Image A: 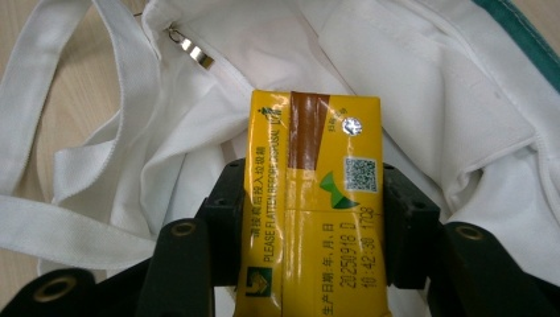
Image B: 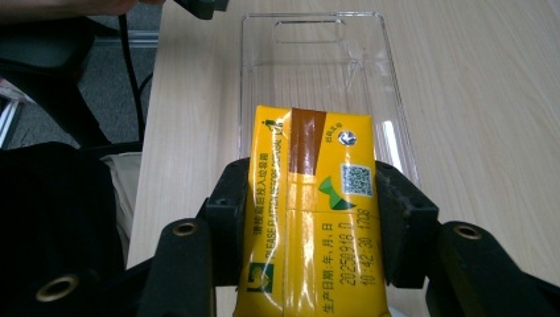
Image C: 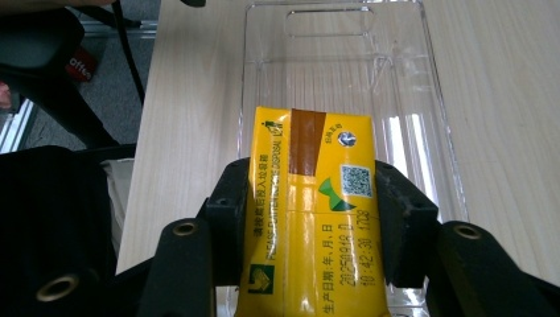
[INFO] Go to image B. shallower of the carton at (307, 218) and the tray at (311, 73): carton
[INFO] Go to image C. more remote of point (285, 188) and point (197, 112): point (197, 112)
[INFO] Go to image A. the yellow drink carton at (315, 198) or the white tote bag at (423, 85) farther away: white tote bag
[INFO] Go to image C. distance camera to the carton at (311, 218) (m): 0.070
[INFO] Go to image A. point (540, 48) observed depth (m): 0.146
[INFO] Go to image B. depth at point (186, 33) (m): 0.405
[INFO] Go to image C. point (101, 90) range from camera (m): 1.096
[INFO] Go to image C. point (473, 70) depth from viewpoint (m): 0.316
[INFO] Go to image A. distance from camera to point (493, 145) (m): 0.139
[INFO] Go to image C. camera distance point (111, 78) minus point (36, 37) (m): 0.809
